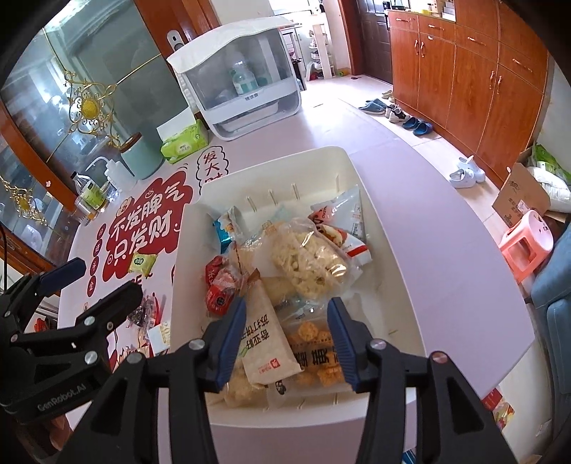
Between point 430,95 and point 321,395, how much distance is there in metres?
2.00

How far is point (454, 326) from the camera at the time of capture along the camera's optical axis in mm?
202

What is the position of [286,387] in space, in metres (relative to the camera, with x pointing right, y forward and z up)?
(0.000, 0.186, -0.142)

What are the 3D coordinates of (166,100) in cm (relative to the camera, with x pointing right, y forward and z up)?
(-37.6, 49.8, 45.8)

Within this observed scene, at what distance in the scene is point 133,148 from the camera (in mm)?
475

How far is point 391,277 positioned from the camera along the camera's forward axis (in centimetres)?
19.2

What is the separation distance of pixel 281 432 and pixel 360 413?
13.0 centimetres

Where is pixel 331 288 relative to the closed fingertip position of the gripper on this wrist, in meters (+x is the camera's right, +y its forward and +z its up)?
(0.044, 0.082, -0.006)

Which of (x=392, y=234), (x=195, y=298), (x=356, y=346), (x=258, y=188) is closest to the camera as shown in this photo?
(x=356, y=346)

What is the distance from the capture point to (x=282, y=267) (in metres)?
0.24

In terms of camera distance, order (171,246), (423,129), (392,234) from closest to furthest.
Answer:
(392,234) → (171,246) → (423,129)

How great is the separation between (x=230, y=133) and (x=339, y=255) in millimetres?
460

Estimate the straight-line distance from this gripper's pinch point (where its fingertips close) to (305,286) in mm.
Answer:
96

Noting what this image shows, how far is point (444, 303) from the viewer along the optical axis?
22.0 centimetres

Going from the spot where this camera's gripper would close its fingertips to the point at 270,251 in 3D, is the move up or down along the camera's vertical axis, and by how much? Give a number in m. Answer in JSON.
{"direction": "up", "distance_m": 0.029}

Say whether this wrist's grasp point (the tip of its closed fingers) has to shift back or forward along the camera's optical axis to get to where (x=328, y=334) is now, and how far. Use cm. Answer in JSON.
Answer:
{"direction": "forward", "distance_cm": 7.4}

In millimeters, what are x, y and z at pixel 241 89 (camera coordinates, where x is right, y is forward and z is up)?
(-103, 406, 366)

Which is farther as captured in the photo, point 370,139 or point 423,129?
point 423,129

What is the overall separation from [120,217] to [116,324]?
59.0cm

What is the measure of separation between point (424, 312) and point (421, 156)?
0.984 feet

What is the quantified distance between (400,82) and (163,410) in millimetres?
2385

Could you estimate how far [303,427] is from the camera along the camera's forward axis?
0.19 m

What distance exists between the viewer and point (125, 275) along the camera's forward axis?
38.3cm

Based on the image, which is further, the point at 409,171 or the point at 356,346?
the point at 409,171

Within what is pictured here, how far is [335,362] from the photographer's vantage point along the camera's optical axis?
186mm

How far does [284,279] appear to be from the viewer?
246mm

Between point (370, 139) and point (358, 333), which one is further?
point (370, 139)
